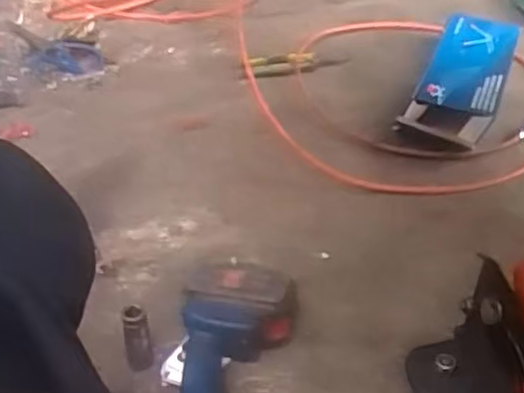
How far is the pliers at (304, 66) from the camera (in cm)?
113.6
